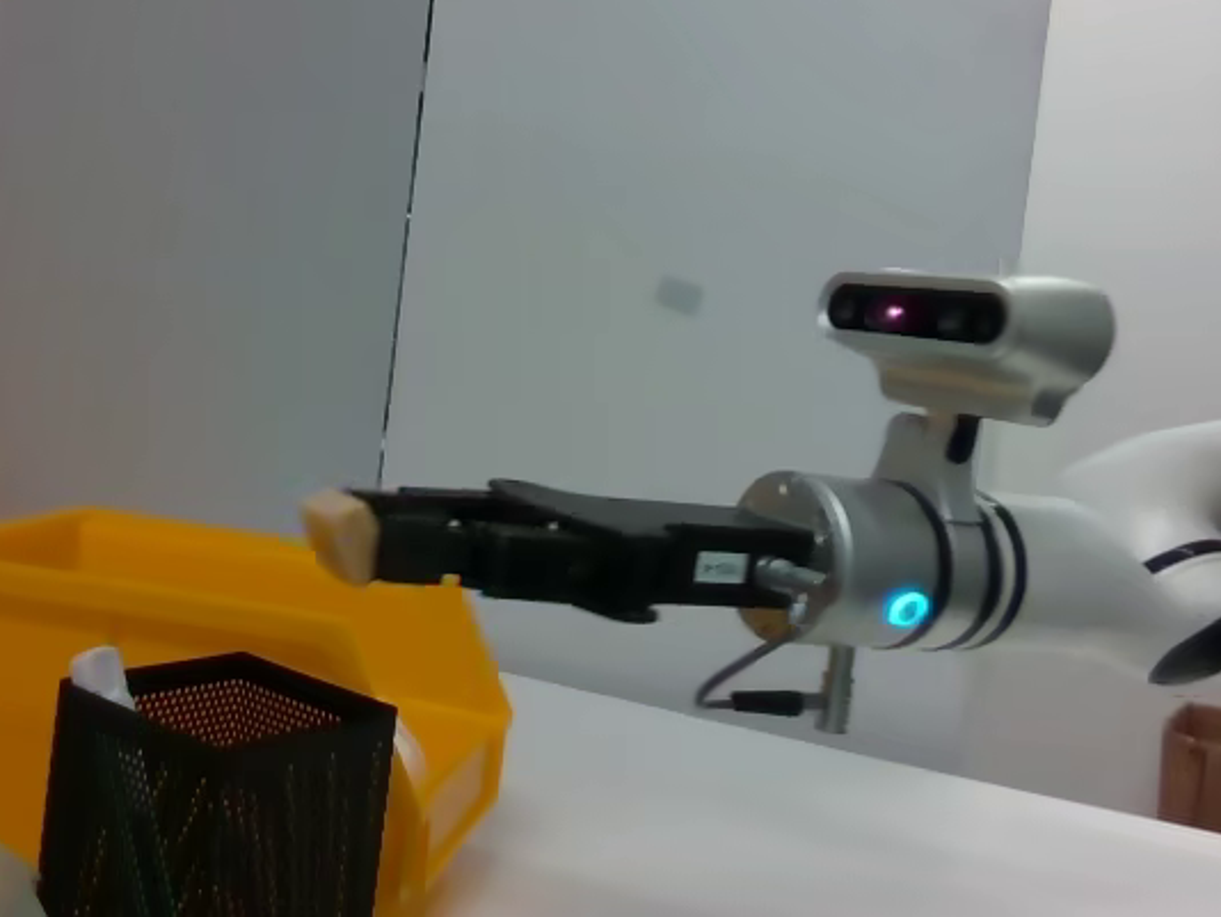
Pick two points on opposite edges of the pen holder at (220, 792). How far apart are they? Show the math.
Actual size ≈ 9.6 cm
Edges: (49, 785), (387, 785)
Size in the image = 387 - 49 = 338 px
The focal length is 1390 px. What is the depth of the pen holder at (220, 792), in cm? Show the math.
Distance = focal length · actual size / size in the image = 1390 · 9.6 / 338 = 39.5 cm
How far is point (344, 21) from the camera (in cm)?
86.7
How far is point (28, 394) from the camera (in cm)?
65.1
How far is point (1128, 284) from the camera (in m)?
2.405
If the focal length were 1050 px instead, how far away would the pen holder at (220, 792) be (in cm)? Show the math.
Distance = focal length · actual size / size in the image = 1050 · 9.6 / 338 = 29.8 cm
